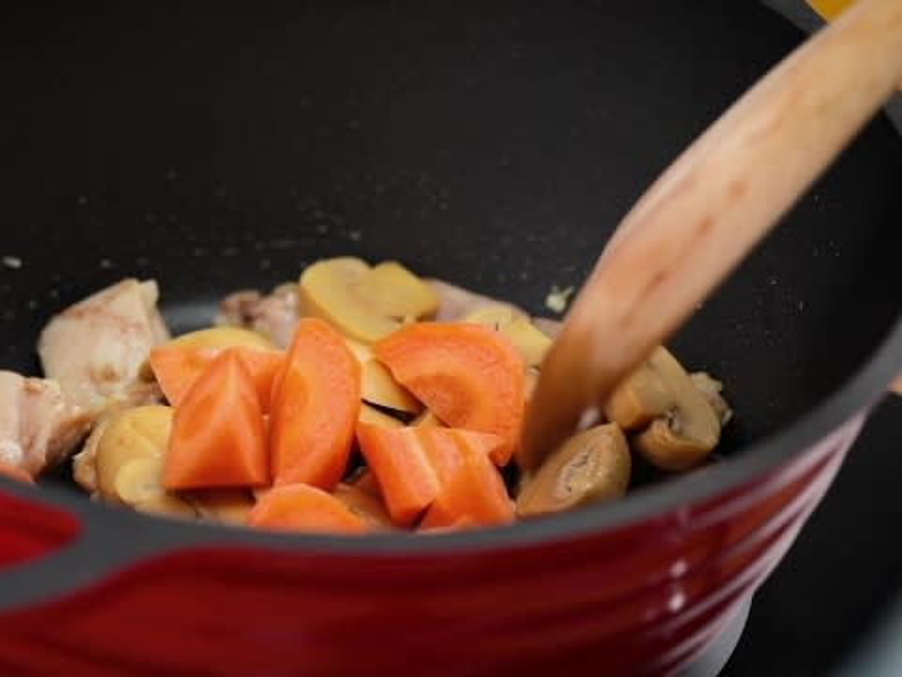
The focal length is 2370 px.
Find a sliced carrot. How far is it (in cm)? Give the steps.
Position in the image: (314, 407)
Endpoints: (305, 482), (322, 320)
Apparent span = √((322 - 305)² + (482 - 320)²) = 163 px
True span ≈ 3.3 cm
Depth = focal length · true span / apparent span = 2370 · 3.3 / 163 = 48.0 cm
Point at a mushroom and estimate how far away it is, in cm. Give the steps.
Position in the image: (363, 296)
Endpoints: (299, 290), (436, 305)
Apparent span = √((436 - 299)² + (305 - 290)²) = 138 px
True span ≈ 3.3 cm
Depth = focal length · true span / apparent span = 2370 · 3.3 / 138 = 56.7 cm
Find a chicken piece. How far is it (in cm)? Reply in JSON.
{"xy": [15, 418], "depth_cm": 52.1}
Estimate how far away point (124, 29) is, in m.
0.55
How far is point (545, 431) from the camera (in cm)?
46.2
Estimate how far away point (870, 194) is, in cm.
47.0
